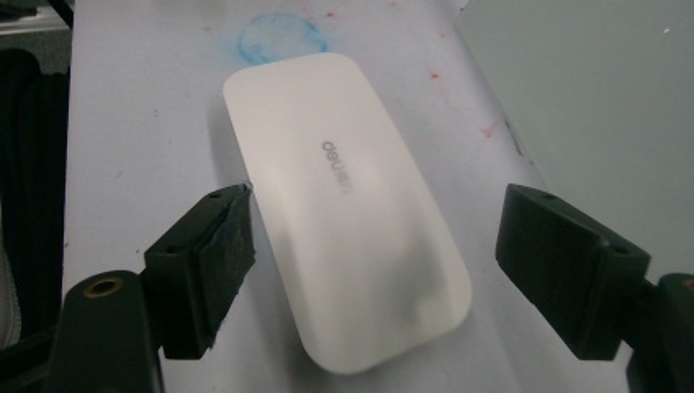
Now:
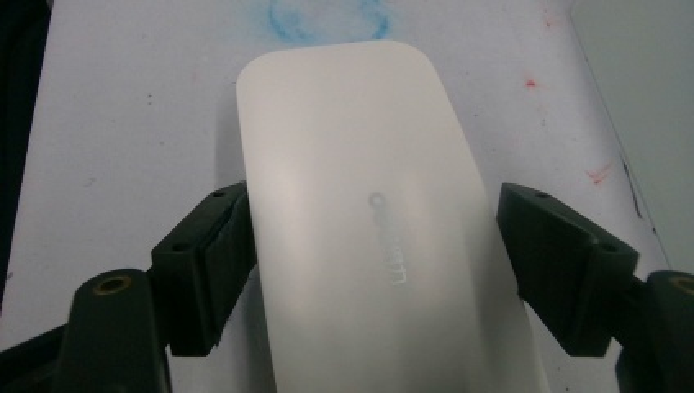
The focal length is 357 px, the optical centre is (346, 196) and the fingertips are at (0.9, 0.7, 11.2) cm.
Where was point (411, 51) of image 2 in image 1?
[344, 59]
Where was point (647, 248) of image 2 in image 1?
[528, 174]
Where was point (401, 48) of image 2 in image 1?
[337, 57]
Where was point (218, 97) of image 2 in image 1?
[208, 107]
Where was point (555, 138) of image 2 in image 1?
[456, 110]
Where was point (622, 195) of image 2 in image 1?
[507, 142]
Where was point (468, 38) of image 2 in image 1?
[386, 50]
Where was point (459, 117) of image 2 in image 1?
[385, 105]
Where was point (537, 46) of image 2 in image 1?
[436, 51]
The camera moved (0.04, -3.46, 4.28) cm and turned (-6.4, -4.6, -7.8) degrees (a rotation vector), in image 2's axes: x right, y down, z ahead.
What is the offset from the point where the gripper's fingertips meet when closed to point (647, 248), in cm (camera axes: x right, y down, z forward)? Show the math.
Same point in image 1: (528, 174)
Lens distortion: small
Corrected for the turn = (528, 174) rotated by (6.4, 4.6, 7.8) degrees = (572, 160)
Disparity in y = 160 - 248 = -88 px
Pixels from centre = 160 - 196 = -36 px
Depth = (focal length * move down - pixels from centre * move ahead) / disparity = (357 * (-3.46) - (-36) * 4.28) / (-88) = (-1235.22 - (-154.08)) / (-88) = -1081.14 / (-88) = 12.3 cm
Right of the camera = (x - centre x) * depth / focal length = (647 - 346) * 12.3 / 357 = 10.4 cm
Down from the camera = (y - centre y) * depth / focal length = (248 - 196) * 12.3 / 357 = 1.8 cm
From the fingertips = (right, down, depth) - fingertips = (10.4, 1.8, 12.3) - (0.9, 0.7, 11.2) = (9.5, 1.1, 1.1) cm
Between the fingers? no
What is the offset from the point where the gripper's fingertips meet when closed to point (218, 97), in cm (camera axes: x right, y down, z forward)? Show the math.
Same point in image 1: (208, 107)
Lens distortion: small
Corrected for the turn = (208, 107) rotated by (6.4, 4.6, 7.8) degrees = (252, 50)
Disparity in y = 50 - 97 = -47 px
Pixels from centre = 50 - 196 = -146 px
Depth = (focal length * move down - pixels from centre * move ahead) / disparity = (357 * (-3.46) - (-146) * 4.28) / (-47) = (-1235.22 - (-624.88)) / (-47) = -610.34 / (-47) = 13.0 cm
Right of the camera = (x - centre x) * depth / focal length = (218 - 346) * 13.0 / 357 = -4.7 cm
Down from the camera = (y - centre y) * depth / focal length = (97 - 196) * 13.0 / 357 = -3.6 cm
From the fingertips = (right, down, depth) - fingertips = (-4.7, -3.6, 13.0) - (0.9, 0.7, 11.2) = (-5.6, -4.3, 1.8) cm
Between the fingers? no
